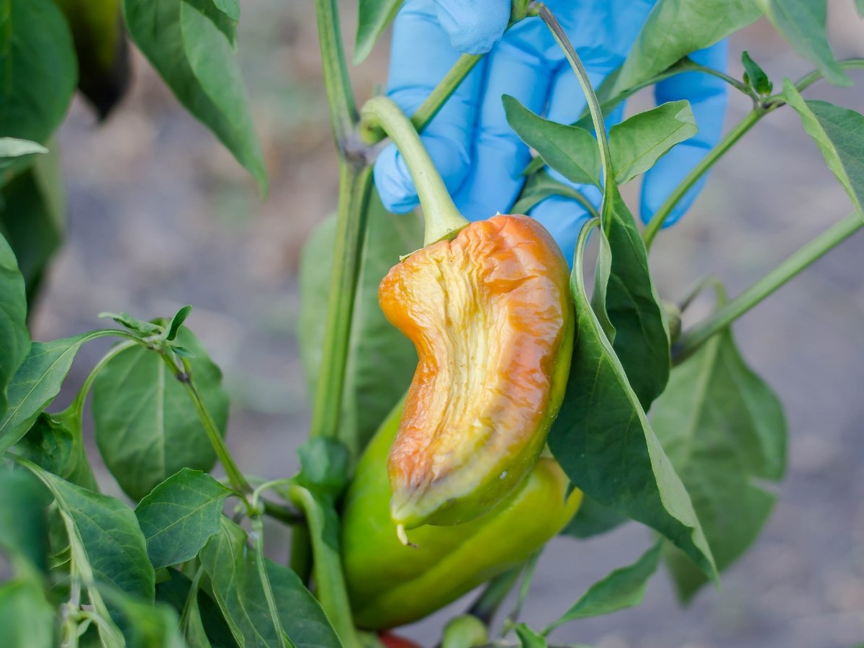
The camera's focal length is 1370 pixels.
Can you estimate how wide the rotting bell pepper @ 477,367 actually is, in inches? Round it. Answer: 2 inches
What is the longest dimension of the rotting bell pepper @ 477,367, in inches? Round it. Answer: 3 inches
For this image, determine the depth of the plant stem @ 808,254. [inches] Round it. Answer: 17 inches
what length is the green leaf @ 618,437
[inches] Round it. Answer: 4 inches
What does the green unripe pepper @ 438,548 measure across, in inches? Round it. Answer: 3 inches
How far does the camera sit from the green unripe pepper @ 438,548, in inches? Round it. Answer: 18 inches
